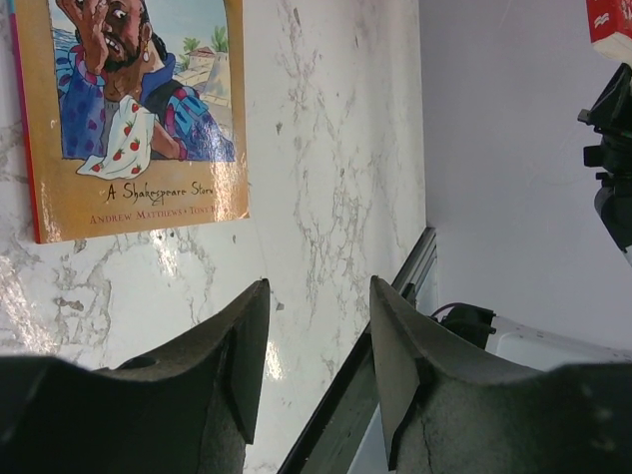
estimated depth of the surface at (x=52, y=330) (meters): 0.183
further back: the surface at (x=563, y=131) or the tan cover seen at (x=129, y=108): surface at (x=563, y=131)
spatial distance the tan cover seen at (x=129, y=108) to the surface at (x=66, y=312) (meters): 0.106
